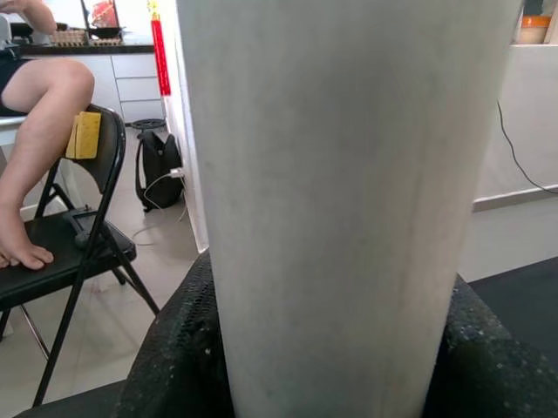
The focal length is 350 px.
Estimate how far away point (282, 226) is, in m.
0.055
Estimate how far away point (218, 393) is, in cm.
6.0
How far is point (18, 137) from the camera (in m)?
0.793
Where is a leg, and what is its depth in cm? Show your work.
Position in the image: (51, 89)
Edges: (7, 258), (55, 58)
Size in the image = sqrt((55 - 7)**2 + (258 - 58)**2) = 206 px
True size ~ 49.5 cm
Depth = focal length * true size / size in the image = 350 * 49.5 / 206 = 84.1 cm
